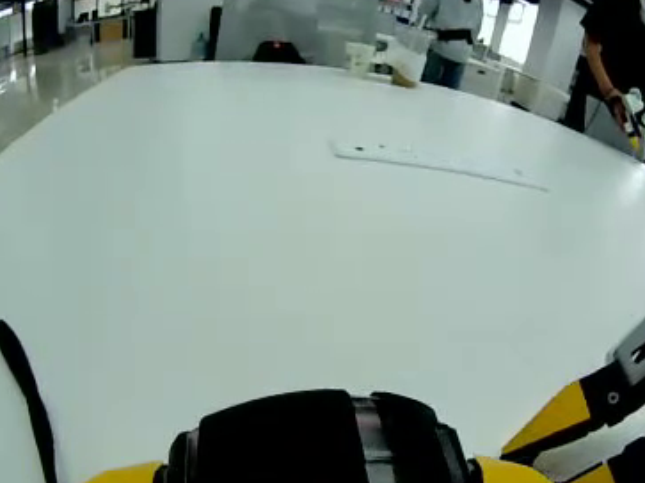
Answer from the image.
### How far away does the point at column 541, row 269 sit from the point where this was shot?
~0.299 m

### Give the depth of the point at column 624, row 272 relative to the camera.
~0.332 m

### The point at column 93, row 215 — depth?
~0.276 m

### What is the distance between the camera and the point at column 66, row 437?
~0.130 m

